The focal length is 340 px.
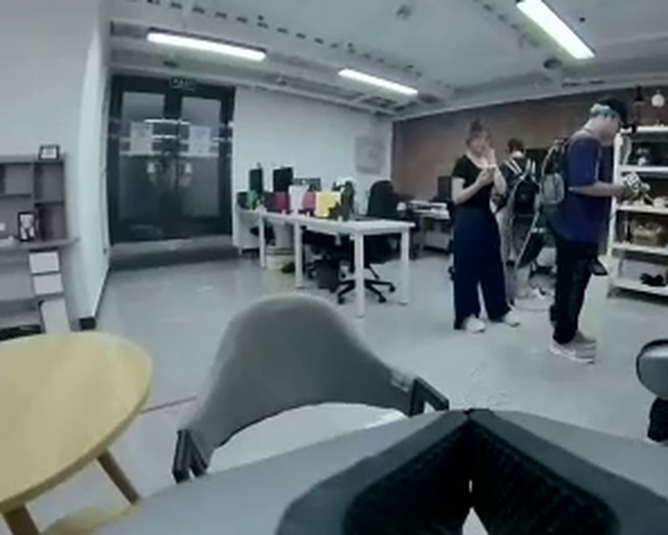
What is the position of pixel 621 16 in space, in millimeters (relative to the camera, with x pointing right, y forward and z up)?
(2369, 1809, 2300)

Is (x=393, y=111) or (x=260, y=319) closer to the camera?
(x=260, y=319)

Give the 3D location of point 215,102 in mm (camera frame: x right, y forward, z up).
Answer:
(-1778, 4695, 2245)

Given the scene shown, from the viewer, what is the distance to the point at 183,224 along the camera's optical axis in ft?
16.318

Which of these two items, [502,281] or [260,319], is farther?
[502,281]

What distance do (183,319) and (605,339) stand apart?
129.18 inches

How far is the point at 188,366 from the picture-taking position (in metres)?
2.117

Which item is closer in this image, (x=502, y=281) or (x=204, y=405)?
(x=204, y=405)

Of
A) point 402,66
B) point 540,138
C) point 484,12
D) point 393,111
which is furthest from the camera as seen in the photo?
point 393,111

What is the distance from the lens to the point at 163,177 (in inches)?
185.09

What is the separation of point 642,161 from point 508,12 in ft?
6.614

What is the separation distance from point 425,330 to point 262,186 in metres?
3.209

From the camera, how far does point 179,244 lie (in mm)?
4992

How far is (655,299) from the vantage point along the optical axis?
2507 mm

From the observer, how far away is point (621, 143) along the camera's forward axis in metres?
2.401

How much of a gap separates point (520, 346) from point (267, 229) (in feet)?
12.444

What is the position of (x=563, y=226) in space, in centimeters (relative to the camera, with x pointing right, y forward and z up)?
(124.5, 157.4, 21.7)

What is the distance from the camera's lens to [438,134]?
4.996 m

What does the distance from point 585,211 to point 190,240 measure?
4934 mm

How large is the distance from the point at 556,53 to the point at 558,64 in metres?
0.482

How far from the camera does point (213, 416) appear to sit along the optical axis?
0.686 meters

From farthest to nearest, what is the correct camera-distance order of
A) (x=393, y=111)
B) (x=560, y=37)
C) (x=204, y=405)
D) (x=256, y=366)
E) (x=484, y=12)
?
(x=393, y=111) → (x=484, y=12) → (x=560, y=37) → (x=256, y=366) → (x=204, y=405)

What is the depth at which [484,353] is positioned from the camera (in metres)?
2.030
